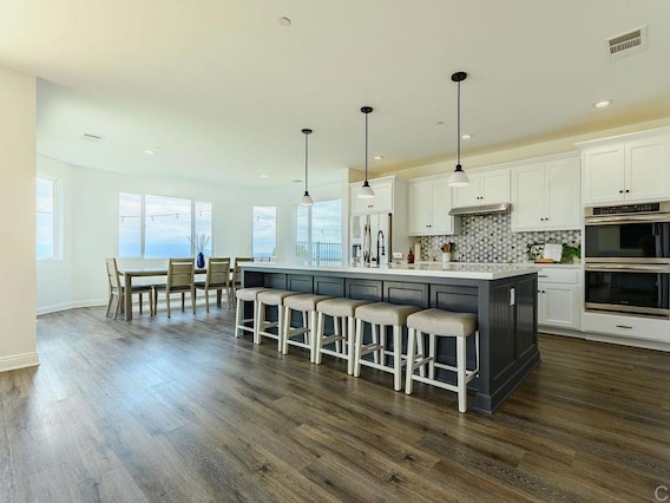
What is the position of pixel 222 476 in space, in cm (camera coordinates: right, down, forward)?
(-54, 108, 168)

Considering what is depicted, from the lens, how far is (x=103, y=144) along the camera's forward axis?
202 inches

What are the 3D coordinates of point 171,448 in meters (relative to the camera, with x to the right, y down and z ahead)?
(-0.89, 1.07, 1.92)

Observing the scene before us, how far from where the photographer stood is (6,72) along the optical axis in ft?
10.2

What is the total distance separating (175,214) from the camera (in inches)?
307

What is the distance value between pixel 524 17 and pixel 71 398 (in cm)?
412

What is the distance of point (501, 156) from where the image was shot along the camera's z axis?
5.14 meters

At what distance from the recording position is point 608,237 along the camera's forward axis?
3.79 m

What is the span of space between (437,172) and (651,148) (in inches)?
114

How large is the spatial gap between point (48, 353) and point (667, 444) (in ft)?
16.8

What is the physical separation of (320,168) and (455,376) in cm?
461

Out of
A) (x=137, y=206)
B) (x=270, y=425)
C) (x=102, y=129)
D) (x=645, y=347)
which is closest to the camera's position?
(x=270, y=425)

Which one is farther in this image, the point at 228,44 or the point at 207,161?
the point at 207,161

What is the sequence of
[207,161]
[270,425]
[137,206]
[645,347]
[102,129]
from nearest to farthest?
1. [270,425]
2. [645,347]
3. [102,129]
4. [207,161]
5. [137,206]

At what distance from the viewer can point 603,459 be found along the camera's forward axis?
1.72 m

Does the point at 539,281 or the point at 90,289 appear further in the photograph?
the point at 90,289

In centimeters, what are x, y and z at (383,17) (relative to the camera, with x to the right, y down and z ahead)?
(33, -156, 228)

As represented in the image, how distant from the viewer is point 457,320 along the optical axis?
2.29 meters

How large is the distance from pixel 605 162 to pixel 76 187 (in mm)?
8254

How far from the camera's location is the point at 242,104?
3.69 metres

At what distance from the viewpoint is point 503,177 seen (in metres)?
4.77

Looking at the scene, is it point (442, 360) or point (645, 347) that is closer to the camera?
point (442, 360)

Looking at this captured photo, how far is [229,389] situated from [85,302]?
17.8 ft
